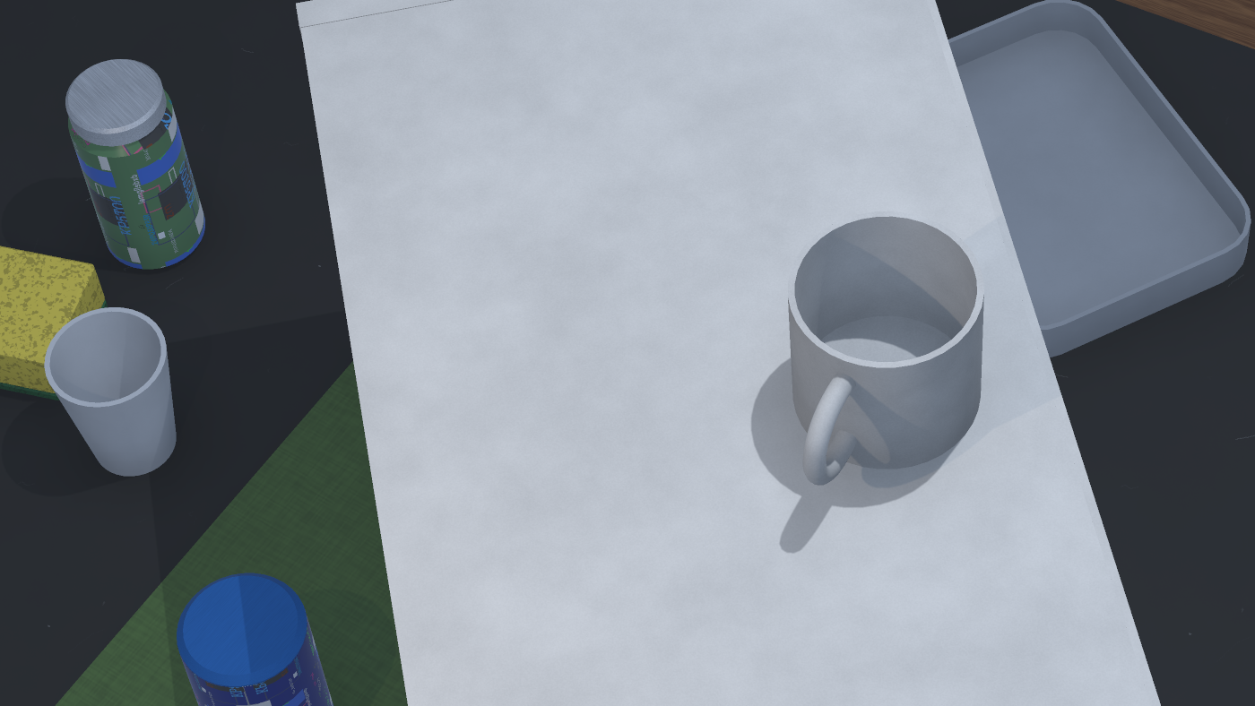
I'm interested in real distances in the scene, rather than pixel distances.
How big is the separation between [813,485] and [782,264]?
12.3 cm

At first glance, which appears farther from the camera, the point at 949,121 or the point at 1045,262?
the point at 1045,262

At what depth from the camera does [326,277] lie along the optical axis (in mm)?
1876

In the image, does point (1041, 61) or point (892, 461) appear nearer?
point (892, 461)

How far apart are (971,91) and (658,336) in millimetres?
530

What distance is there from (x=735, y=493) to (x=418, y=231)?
212 mm

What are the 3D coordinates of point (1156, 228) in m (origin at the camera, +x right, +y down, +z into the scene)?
(0.308, -0.072, 1.850)

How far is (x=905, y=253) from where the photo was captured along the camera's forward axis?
4.603 feet

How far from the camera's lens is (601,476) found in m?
1.408

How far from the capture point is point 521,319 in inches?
57.55

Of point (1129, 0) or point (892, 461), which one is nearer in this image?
point (892, 461)

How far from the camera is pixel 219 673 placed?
1579 mm

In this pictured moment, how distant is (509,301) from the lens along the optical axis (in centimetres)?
146.8

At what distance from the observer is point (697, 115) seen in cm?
152.6

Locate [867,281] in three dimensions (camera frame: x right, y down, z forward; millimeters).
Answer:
(107, -32, 1421)

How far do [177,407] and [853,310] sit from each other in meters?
0.536

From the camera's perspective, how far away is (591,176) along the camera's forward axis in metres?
1.508
